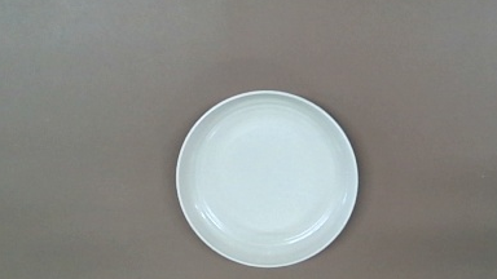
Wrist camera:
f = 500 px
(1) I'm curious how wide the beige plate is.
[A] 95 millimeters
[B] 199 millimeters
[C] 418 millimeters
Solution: B
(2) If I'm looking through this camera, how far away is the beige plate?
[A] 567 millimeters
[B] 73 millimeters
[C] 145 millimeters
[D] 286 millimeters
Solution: A
